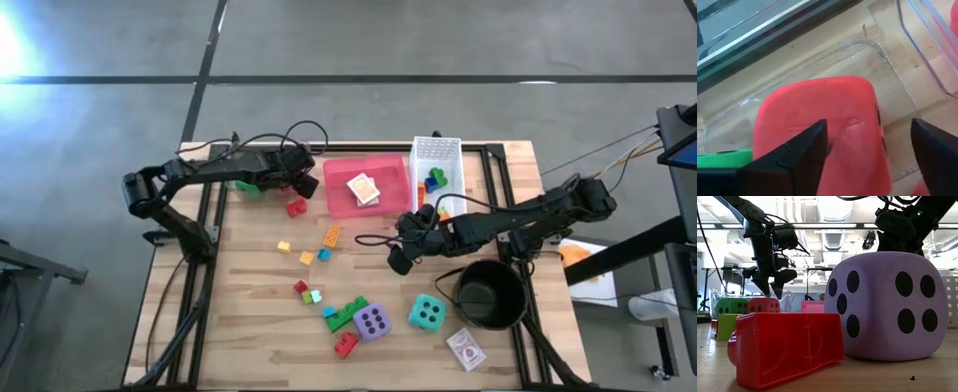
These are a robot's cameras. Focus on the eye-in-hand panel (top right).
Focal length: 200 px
Relative to the gripper, the red soft dice at x=833, y=126 is on the left.
In the tool frame, the up-or-down offset from the tool line to the red soft dice at x=833, y=126 is 0.003 m down.
